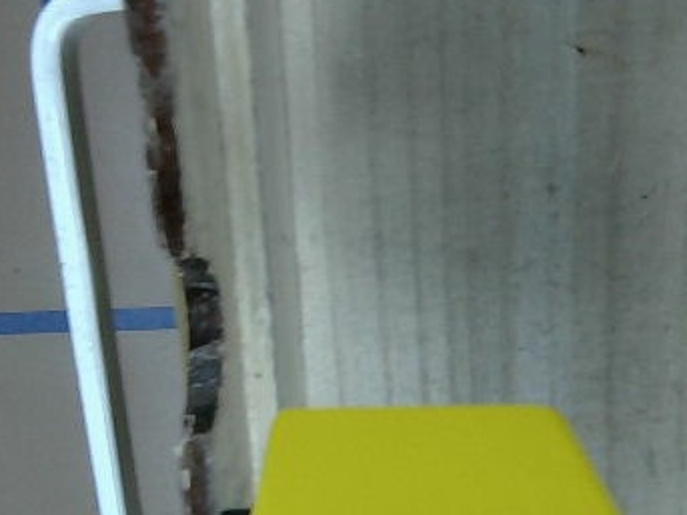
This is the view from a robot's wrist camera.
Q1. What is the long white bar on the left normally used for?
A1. Pulling something open

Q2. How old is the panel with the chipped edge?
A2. The photo can't show how old the panel is.

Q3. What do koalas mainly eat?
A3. Koalas mainly eat eucalyptus leaves.

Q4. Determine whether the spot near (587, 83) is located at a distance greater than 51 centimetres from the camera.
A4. no

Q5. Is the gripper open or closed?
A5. I can't tell, because only a yellow part shows at the bottom edge and no jaws can be made out.

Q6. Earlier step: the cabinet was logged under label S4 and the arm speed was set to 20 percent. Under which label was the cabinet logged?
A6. The cabinet was logged under label S4.

